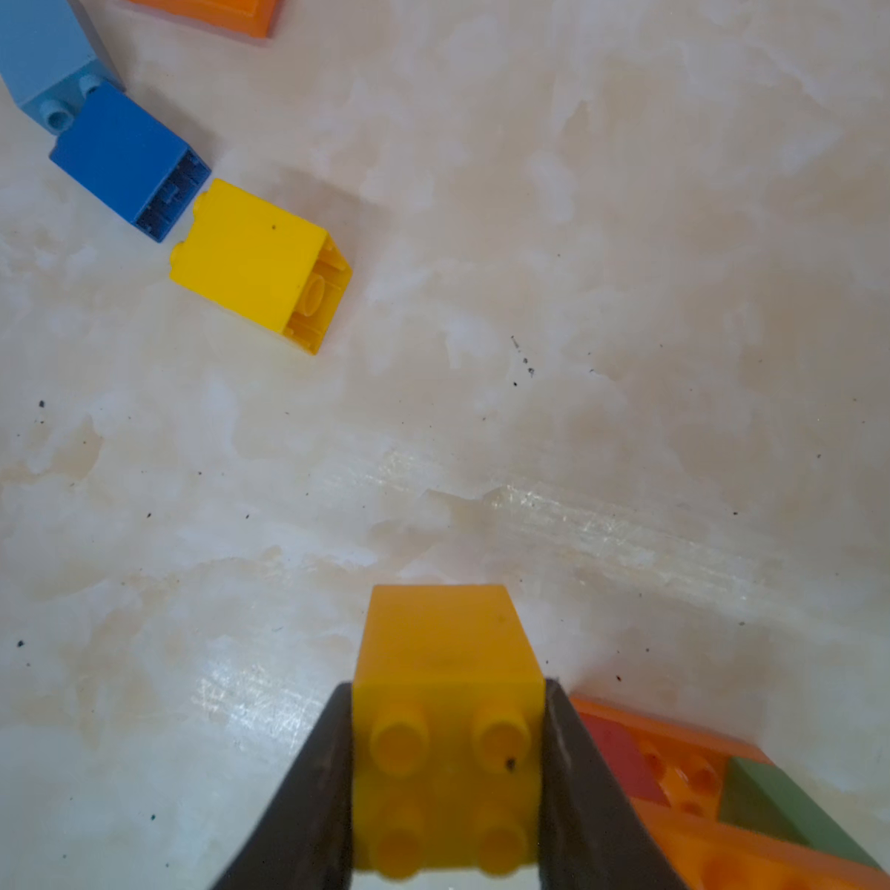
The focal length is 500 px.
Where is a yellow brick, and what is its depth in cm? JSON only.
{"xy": [256, 257], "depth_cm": 14.9}
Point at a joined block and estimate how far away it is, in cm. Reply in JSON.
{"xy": [119, 150], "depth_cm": 16.9}
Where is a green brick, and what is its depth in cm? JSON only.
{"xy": [766, 805], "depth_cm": 13.1}
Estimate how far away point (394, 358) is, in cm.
17.6
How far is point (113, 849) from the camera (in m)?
0.168
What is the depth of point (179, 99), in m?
0.186
